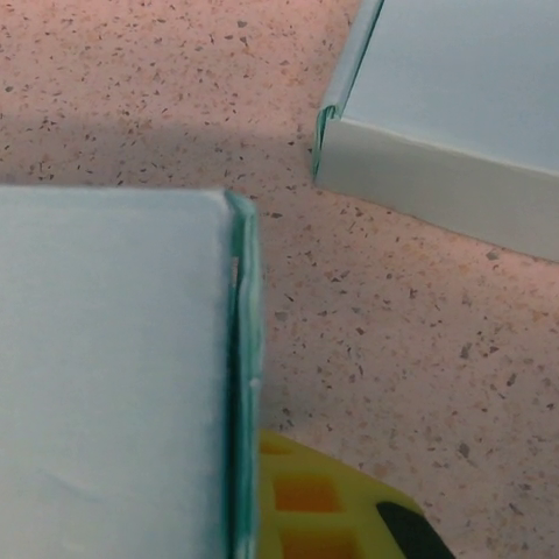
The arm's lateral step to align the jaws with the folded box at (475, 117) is 73 millimetres to the right.
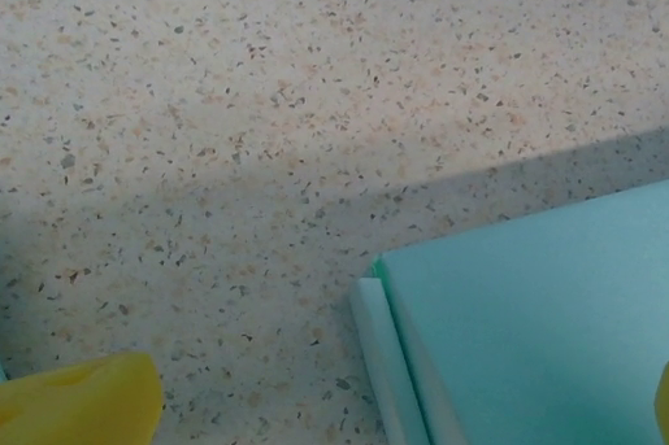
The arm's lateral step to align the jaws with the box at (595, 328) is 48 millimetres to the right.
